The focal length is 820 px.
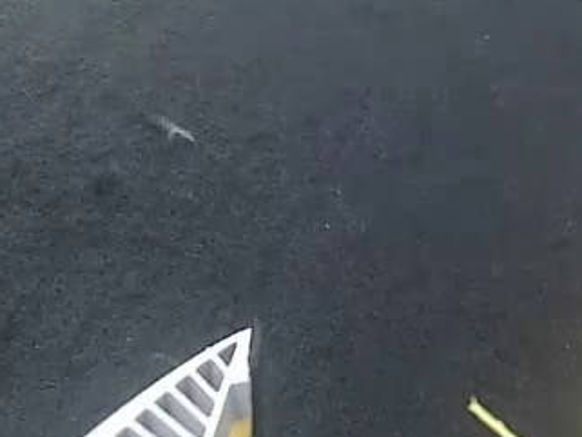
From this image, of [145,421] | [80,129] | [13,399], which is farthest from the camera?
[80,129]

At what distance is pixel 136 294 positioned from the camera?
0.773 ft

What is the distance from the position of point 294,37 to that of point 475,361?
0.518ft

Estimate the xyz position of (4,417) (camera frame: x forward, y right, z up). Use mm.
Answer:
(205, -69, -48)

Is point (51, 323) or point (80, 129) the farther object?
point (80, 129)

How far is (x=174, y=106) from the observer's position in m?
0.293

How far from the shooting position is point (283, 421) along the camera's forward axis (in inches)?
8.57

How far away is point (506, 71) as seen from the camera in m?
0.351

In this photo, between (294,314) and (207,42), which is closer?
(294,314)

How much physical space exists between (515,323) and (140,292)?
0.116 metres

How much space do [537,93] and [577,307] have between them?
115mm

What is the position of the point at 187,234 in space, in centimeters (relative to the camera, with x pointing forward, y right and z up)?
(25.5, -3.1, -0.5)

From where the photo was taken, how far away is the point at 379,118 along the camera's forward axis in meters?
0.311

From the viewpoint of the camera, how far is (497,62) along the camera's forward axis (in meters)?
0.354

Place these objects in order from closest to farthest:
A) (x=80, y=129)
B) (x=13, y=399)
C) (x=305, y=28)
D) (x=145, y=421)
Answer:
(x=145, y=421), (x=13, y=399), (x=80, y=129), (x=305, y=28)

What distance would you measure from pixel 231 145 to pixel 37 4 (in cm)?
9.7

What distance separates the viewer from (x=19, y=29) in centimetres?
30.4

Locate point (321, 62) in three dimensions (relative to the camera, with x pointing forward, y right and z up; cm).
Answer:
(32.7, 1.2, 6.2)

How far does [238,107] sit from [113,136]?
4.7cm

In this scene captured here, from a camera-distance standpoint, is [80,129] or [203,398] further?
[80,129]

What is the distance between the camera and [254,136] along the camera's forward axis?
0.291 metres

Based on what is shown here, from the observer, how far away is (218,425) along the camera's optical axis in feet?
0.363

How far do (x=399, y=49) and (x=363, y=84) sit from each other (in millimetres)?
33
